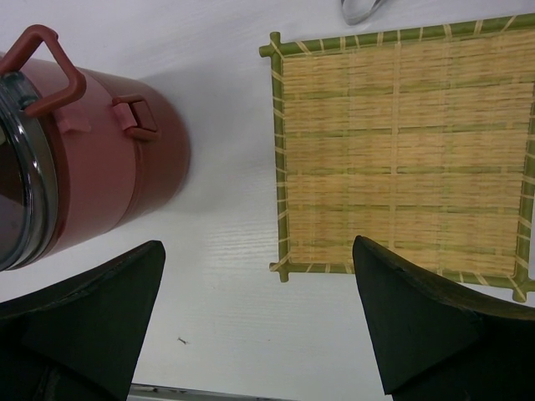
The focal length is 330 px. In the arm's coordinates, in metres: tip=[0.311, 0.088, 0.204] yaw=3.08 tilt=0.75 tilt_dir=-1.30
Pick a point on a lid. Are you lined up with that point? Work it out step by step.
Lid: pixel (28, 184)
Spot straight below the gripper: (317, 193)
Offset right in the picture ≈ -0.130 m
Offset up in the picture ≈ 0.025 m
Picture right, in the arm's axes = (cos(yaw), sin(yaw)) = (cos(3.08), sin(3.08)) = (-0.998, 0.062)
Picture up, in the arm's axes = (-sin(yaw), cos(yaw)) = (-0.062, -0.998)
Move = offset right · picture right + offset up · picture up = -0.130 · (-0.998, 0.062) + 0.025 · (-0.062, -0.998) = (0.128, -0.033) m
Target = tip + move = (0.311, 0.088) + (0.128, -0.033) = (0.439, 0.055) m
Length of the move = √(0.128² + (-0.033)²) = 0.132 m
Lined up (within 0.02 m)? 0.132 ≥ 0.02, so no
